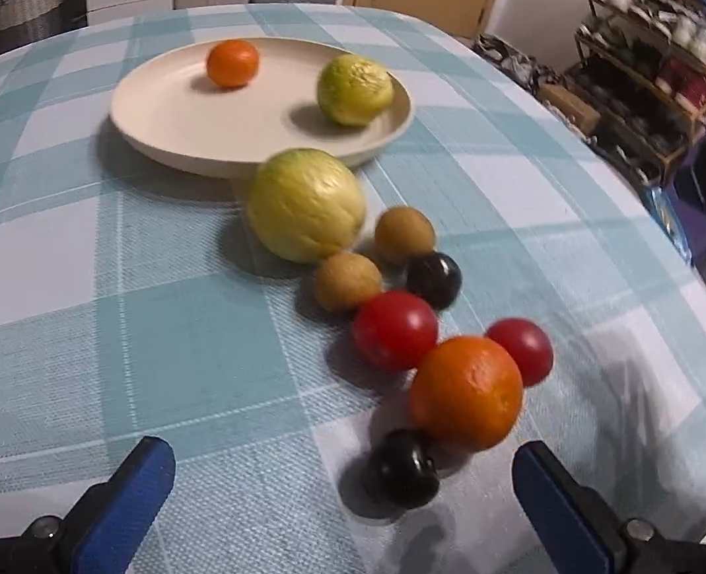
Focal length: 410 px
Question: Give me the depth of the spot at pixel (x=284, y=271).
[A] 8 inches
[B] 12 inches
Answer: A

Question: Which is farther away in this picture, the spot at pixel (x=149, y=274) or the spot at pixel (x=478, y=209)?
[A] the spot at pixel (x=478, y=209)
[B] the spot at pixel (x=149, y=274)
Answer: A

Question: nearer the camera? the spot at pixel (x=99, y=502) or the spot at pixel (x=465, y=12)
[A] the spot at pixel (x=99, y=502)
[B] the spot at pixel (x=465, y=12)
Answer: A

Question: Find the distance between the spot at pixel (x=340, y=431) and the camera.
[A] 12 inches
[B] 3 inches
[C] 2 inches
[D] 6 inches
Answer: D

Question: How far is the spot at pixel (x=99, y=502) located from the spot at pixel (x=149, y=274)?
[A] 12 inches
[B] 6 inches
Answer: B

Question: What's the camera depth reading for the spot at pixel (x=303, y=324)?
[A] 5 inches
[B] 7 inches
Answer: B

